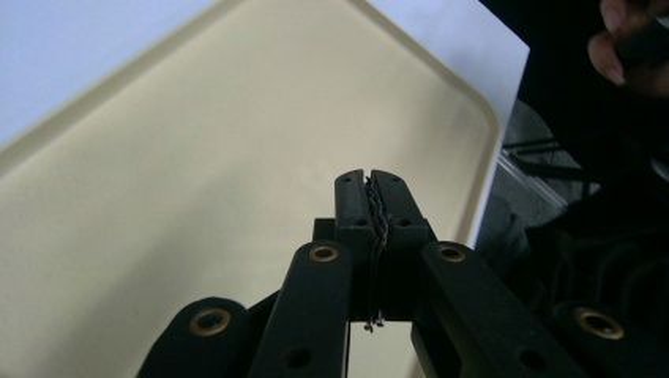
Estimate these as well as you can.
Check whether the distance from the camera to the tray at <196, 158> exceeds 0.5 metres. no
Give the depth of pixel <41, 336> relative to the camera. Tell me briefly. Estimated at 0.15 metres.
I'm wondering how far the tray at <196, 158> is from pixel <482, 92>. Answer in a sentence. I'd say 0.31 metres.
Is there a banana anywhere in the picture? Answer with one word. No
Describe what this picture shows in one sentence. A black robotic gripper with its jaws close together is over an empty cream-coloured tray on a white table, with part of a person's hand visible at the upper right.
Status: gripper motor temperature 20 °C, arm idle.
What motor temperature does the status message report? The gripper motor temperature is reported as 20 °C.
